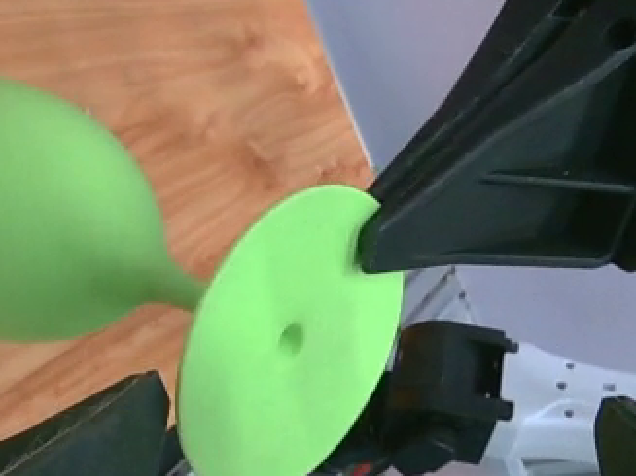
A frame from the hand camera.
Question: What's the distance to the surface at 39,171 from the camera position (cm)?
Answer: It's roughly 21.2 cm from the lens.

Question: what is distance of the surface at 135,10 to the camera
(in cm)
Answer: About 51.3 cm.

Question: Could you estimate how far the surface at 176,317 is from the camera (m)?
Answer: 0.468 m, roughly.

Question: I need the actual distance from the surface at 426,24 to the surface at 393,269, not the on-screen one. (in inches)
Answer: Best guess: 23.1 in.

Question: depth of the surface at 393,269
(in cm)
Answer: That's 18.4 cm.

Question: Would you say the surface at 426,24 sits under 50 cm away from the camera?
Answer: no

